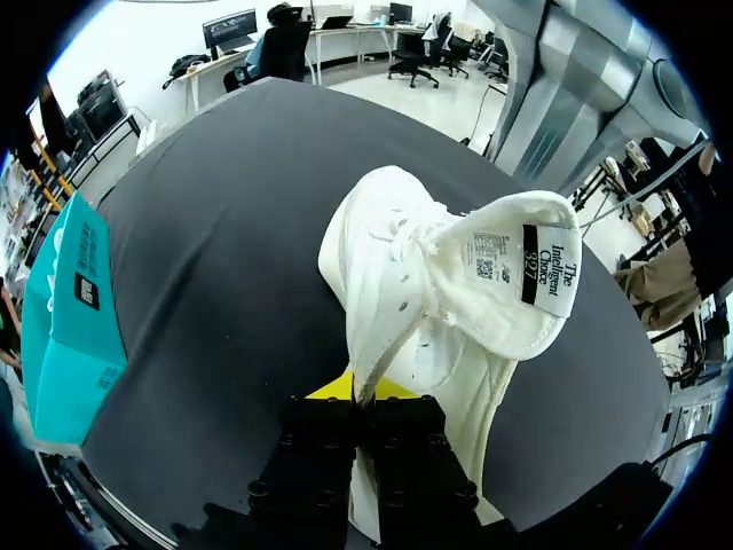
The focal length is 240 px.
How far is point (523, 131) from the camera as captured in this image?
470 millimetres

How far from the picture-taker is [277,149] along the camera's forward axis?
364 mm

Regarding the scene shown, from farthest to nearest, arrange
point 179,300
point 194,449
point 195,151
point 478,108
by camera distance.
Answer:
point 478,108
point 195,151
point 179,300
point 194,449

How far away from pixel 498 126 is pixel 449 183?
51.0 cm

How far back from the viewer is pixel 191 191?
0.324 m

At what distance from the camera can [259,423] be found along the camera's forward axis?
19.4 centimetres

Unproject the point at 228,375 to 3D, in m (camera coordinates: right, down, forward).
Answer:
(-0.143, 0.099, 0.212)

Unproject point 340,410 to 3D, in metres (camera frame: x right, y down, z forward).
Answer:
(-0.009, 0.048, 0.079)

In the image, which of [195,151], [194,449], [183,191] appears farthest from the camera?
[195,151]

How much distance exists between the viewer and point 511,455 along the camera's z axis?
179mm

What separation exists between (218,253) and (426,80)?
11.739ft

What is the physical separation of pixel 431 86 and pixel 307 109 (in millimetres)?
2973

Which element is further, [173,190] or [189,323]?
[173,190]

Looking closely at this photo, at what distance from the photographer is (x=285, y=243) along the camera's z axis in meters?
0.279

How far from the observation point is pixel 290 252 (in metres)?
0.275

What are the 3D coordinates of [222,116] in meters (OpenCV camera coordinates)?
(-0.381, -0.441, 0.452)

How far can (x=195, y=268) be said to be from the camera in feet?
0.859

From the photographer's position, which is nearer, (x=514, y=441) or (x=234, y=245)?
(x=514, y=441)

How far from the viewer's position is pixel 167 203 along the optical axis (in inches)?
12.38

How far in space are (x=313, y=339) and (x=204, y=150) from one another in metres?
0.471

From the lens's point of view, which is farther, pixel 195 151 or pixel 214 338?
pixel 195 151

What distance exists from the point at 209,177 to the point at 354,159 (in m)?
0.262

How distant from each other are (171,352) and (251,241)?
17.7 centimetres
